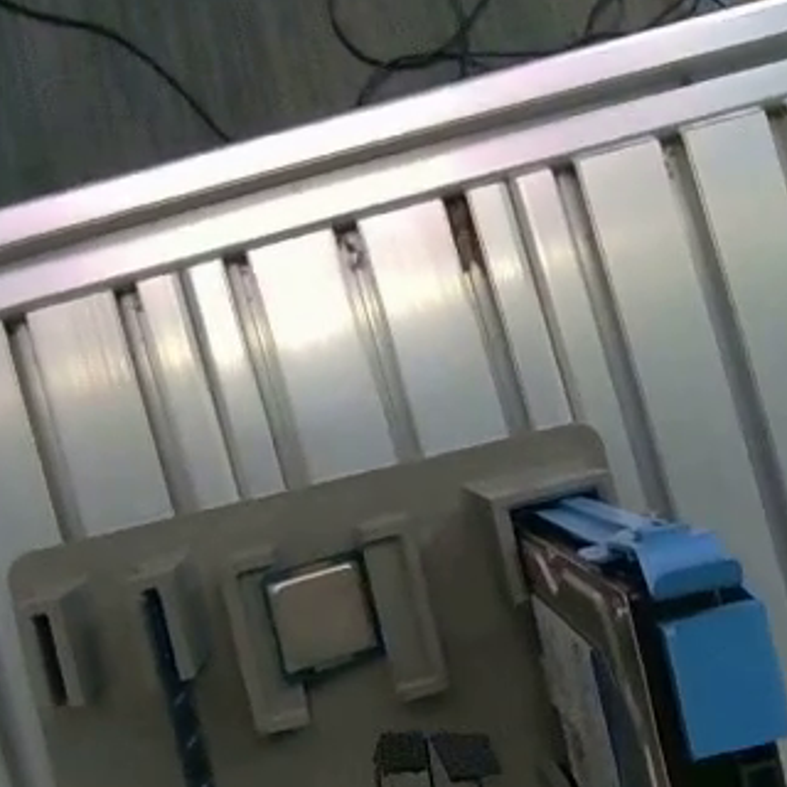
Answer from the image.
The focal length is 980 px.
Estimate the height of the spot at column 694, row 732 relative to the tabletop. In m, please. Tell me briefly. The spot at column 694, row 732 is 0.161 m above the tabletop.
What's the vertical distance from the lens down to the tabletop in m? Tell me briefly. The lens's height over the tabletop is 0.341 m.
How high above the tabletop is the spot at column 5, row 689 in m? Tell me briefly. Relative to the tabletop, the height of the spot at column 5, row 689 is 0.000 m.
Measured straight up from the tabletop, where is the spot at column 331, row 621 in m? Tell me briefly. The spot at column 331, row 621 is 0.018 m above the tabletop.
